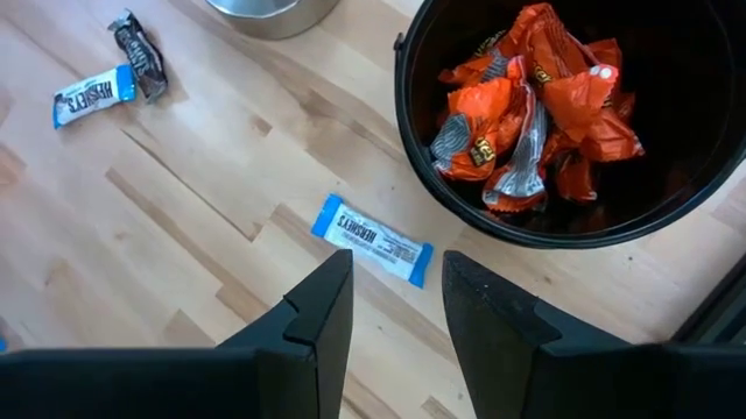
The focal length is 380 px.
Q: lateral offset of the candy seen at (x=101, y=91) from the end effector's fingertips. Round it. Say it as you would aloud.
Left: ten inches
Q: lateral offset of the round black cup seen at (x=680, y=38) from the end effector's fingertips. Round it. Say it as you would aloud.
Right: five inches
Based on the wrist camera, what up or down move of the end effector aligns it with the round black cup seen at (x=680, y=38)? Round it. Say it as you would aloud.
Up: three inches
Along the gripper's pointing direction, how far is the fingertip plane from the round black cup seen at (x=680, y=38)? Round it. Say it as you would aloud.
Four inches
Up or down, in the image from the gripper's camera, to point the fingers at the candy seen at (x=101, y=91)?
Up
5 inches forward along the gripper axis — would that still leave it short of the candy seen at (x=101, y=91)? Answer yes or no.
Yes
